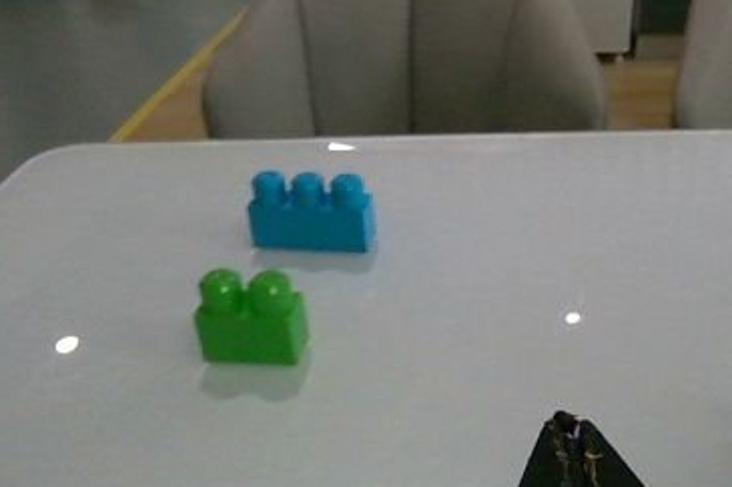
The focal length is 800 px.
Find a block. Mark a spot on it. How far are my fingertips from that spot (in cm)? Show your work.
Where the fingertips would meet: at (544, 418), depth ≈ 10.2 cm
Block: at (307, 217), depth ≈ 63.0 cm
Forward = object depth - fingertip depth = 63.0 - 10.2 = 52.8 cm
Right of the fingertips ≈ -14.0 cm
Down from the fingertips ≈ -4.7 cm
Distance = √(forward² + right² + down²) = √(52.8² + (-14.0)² + (-4.7)²) = 54.8 cm
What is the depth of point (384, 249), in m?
0.655
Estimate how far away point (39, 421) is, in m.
0.487
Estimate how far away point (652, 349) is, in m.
0.536
